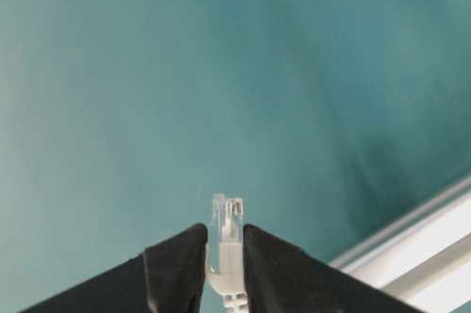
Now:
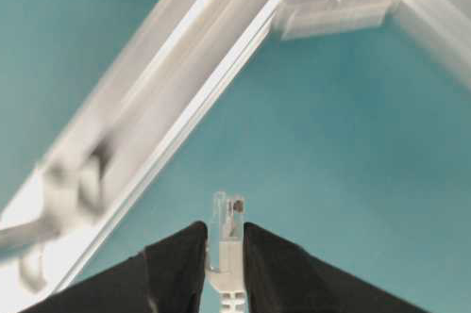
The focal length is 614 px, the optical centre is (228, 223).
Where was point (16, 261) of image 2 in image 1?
out of view
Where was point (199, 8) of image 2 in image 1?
out of view
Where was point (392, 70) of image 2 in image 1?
out of view
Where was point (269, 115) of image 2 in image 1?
out of view
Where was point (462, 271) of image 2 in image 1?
out of view
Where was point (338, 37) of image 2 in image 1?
out of view
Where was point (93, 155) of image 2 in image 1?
out of view
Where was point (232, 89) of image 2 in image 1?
out of view
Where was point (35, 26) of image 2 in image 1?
out of view
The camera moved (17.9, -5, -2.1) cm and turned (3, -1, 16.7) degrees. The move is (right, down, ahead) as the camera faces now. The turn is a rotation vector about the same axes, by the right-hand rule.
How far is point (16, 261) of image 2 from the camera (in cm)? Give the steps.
Same point in image 1: out of view, so can't triangulate
Estimated depth ≈ 21.5 cm
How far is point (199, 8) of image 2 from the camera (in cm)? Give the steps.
Same point in image 1: out of view, so can't triangulate
Estimated depth ≈ 20.7 cm
